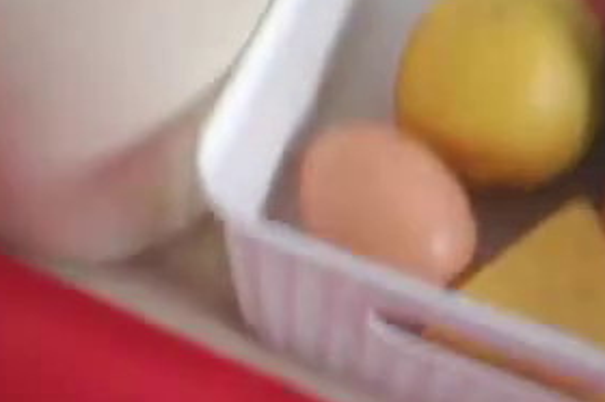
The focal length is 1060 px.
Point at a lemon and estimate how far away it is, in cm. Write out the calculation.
Position in the image: (500, 83)
Edges: (398, 76), (599, 76)
Apparent span = 599 - 398 = 201 px
Actual span ~ 5.1 cm
Depth = focal length * actual span / apparent span = 1060 * 5.1 / 201 = 26.9 cm
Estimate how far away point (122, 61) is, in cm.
20.1
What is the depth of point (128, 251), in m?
0.30
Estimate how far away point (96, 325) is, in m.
0.28
